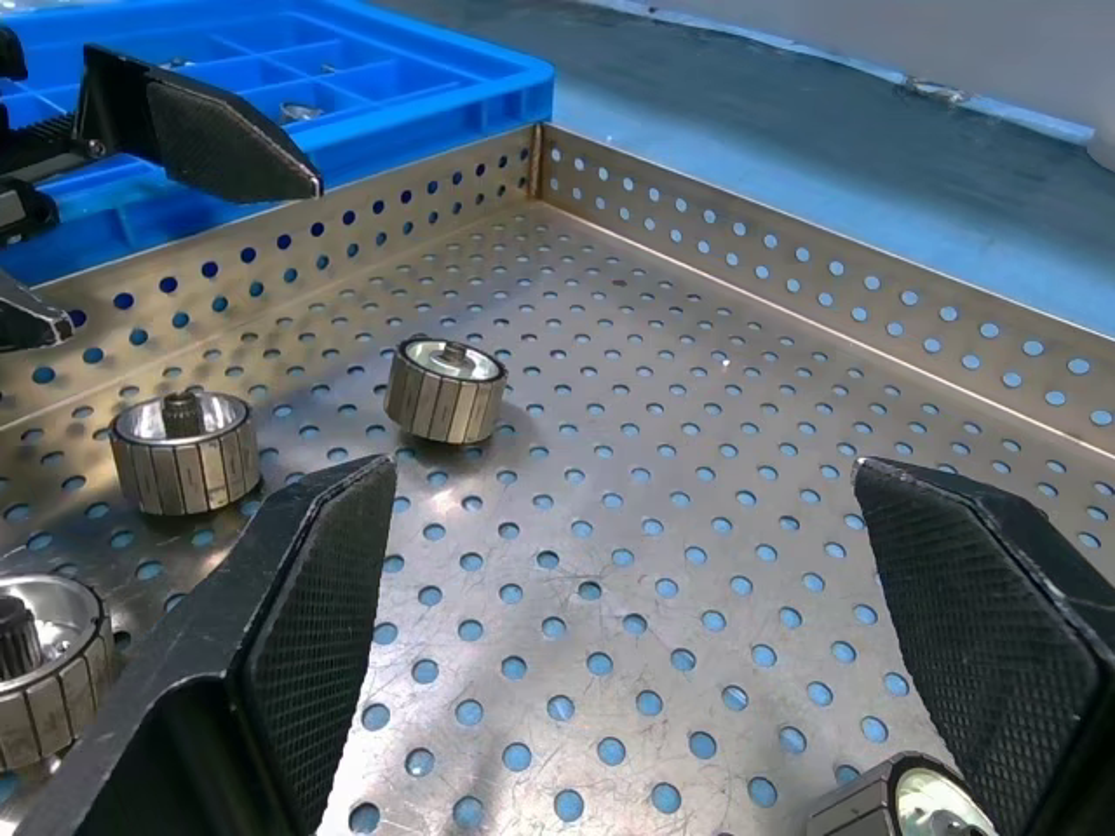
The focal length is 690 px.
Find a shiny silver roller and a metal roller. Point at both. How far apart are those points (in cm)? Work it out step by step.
Shiny silver roller: pixel (443, 396), depth ≈ 20.3 cm
Metal roller: pixel (56, 631), depth ≈ 15.2 cm
Offset in the image plane ≈ 9.6 cm
Depth offset = 20.3 - 15.2 = 5.1 cm
Distance = sqrt(offset in the image plane^2 + depth offset^2) = sqrt(9.6^2 + 5.1^2) = 10.9 cm
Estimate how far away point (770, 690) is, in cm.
17.1
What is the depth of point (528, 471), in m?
0.219
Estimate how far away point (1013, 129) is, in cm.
47.8
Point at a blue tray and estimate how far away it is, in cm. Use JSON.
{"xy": [389, 60], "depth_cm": 38.4}
